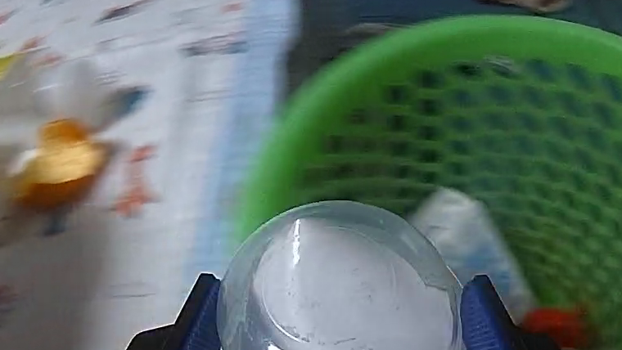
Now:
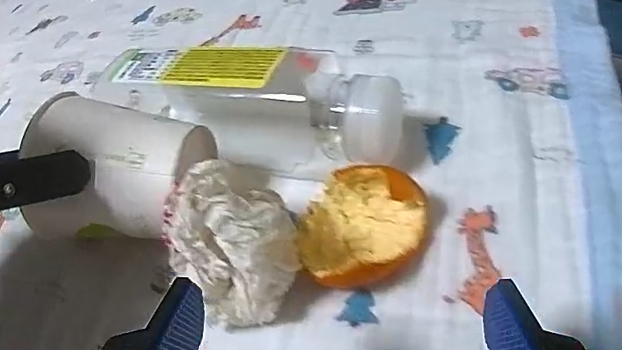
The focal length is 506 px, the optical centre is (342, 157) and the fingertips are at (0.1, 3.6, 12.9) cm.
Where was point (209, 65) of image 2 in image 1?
out of view
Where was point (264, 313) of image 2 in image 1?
out of view
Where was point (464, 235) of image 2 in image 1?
[129, 165]
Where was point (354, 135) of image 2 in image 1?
[49, 103]
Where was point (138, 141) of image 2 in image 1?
out of view
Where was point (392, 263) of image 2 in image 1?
[63, 188]
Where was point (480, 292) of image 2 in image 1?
[127, 202]
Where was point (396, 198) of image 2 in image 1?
[73, 141]
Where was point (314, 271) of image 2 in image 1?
[18, 200]
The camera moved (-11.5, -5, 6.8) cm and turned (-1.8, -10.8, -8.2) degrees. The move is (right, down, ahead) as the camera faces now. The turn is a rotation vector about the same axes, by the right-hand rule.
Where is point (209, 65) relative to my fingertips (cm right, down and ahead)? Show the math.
Match in image 1: out of view, so can't triangulate
Estimated depth ≈ 23.7 cm
Right of the camera ≈ -6.5 cm
Down from the camera ≈ -4.4 cm
Offset = (right, down, depth) − fingertips = (-6.5, -4.4, 23.7) − (0.1, 3.6, 12.9) = (-6.6, -8.0, 10.8) cm
Between the fingers? no
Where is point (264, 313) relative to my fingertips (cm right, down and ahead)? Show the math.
Match in image 1: out of view, so can't triangulate
Estimated depth ≈ 18.5 cm
Right of the camera ≈ -3.0 cm
Down from the camera ≈ 6.0 cm
Offset = (right, down, depth) − fingertips = (-3.0, 6.0, 18.5) − (0.1, 3.6, 12.9) = (-3.1, 2.4, 5.6) cm
Between the fingers? no
